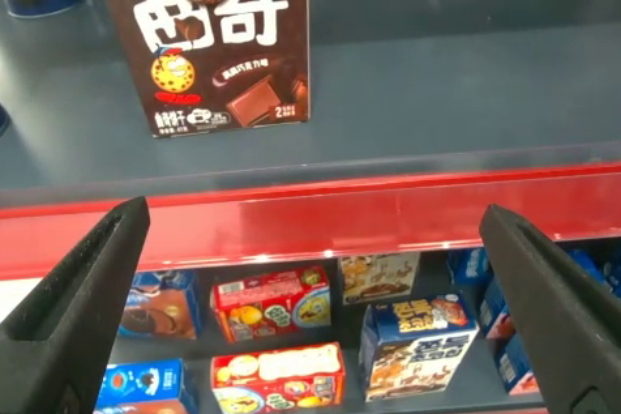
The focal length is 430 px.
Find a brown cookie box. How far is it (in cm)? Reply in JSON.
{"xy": [210, 65], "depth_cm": 22.2}
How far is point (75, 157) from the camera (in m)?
0.249
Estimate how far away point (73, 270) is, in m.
0.094
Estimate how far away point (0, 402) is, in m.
0.066
